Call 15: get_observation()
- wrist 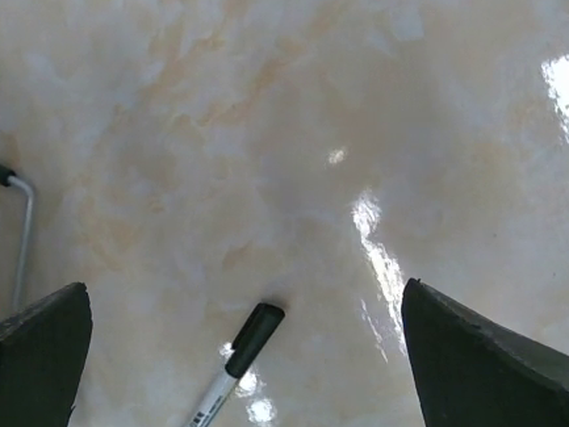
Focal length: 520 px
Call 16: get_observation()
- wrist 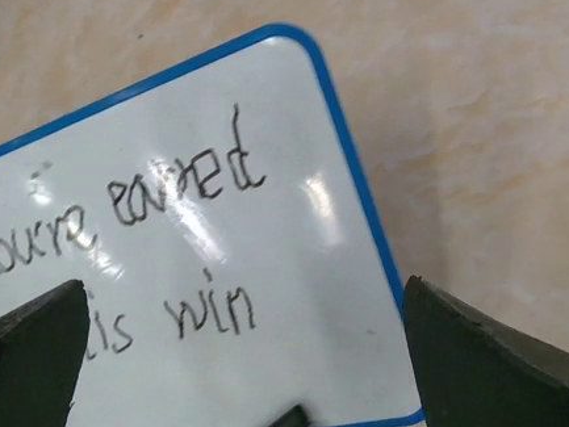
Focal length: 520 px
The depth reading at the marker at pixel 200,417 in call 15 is 10.7 inches.
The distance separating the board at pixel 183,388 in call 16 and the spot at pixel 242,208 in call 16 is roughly 4.8 inches.
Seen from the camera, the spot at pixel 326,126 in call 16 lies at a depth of 9.2 inches.
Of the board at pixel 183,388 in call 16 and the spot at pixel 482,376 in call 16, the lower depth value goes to the spot at pixel 482,376 in call 16.
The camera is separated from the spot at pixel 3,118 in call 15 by 11.1 inches.
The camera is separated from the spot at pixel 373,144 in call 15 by 8.7 inches.
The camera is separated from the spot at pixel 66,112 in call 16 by 18.8 inches.
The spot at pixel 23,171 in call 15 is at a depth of 11.2 inches.
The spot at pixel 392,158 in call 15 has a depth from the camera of 8.6 inches.
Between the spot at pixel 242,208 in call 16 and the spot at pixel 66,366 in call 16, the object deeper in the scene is the spot at pixel 242,208 in call 16.
